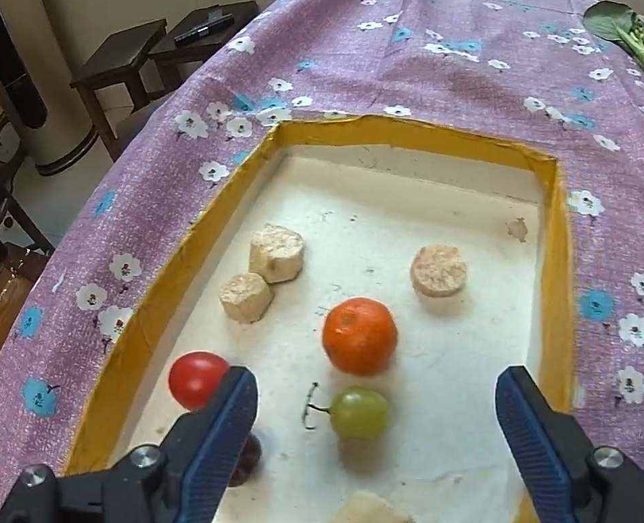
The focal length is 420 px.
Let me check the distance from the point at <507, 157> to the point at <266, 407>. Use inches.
7.6

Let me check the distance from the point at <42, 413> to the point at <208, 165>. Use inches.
7.9

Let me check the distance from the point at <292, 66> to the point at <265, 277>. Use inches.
9.6

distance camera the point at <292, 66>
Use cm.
36.7

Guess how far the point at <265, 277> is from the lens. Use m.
0.221

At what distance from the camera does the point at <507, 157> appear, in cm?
22.2

